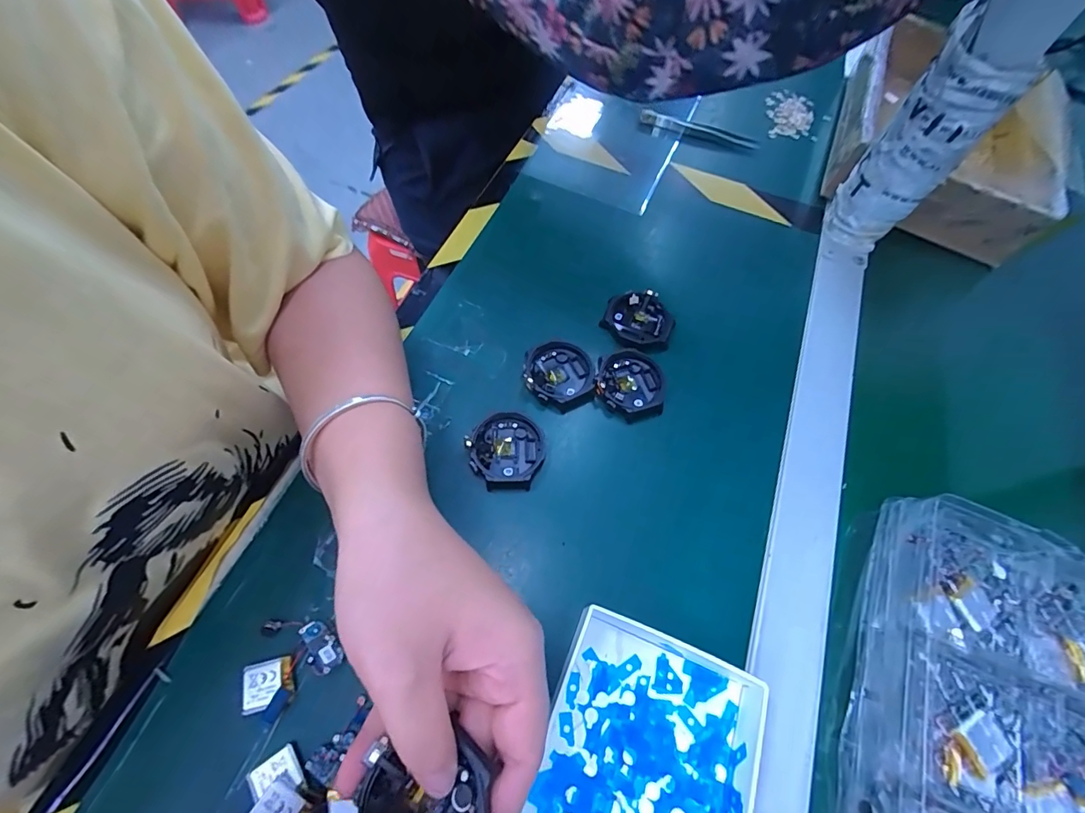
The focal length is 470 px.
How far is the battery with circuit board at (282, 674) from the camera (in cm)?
24.4
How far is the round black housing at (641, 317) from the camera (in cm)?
36.3
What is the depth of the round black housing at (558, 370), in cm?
33.8
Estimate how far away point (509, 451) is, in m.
0.301
